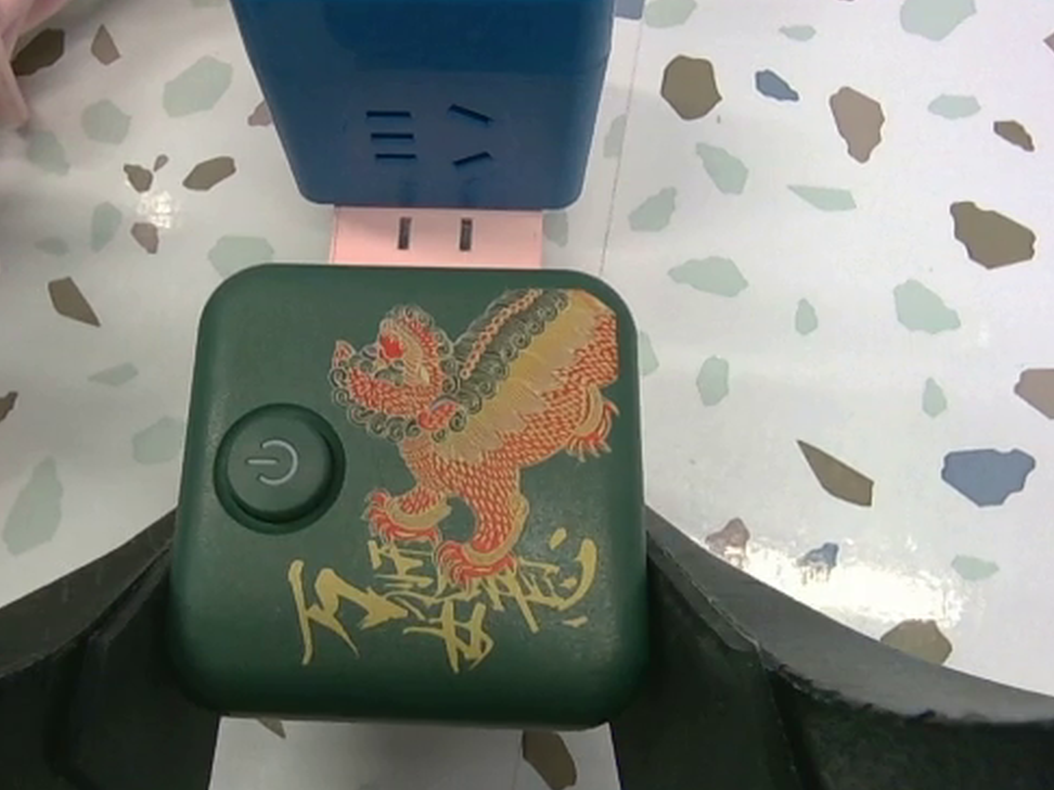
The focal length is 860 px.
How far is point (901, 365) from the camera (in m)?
0.19
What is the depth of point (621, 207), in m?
0.20
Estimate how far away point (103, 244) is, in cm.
21.5
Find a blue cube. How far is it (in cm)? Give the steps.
Pixel: (426, 14)
Opposite edges: (246, 41), (610, 41)
Size in the image = 610 - 246 = 364 px
True size ~ 5.6 cm
Depth = focal length * true size / size in the image = 860 * 5.6 / 364 = 13.2 cm
